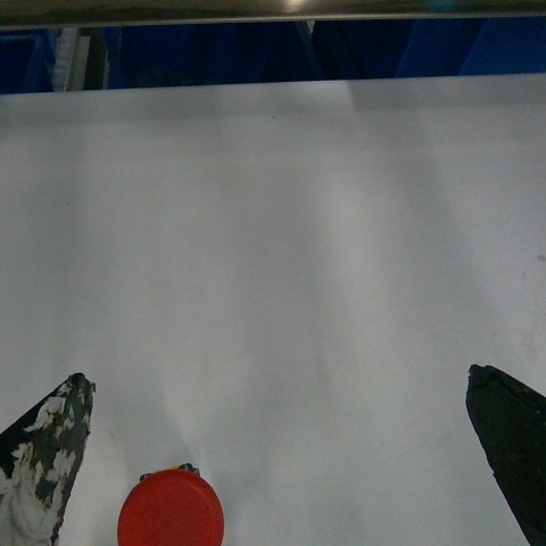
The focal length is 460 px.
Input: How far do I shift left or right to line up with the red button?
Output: 3.3 centimeters to the left
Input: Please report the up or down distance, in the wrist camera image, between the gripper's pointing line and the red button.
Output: 7.6 centimeters down
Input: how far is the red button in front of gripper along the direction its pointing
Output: 2.1 centimeters
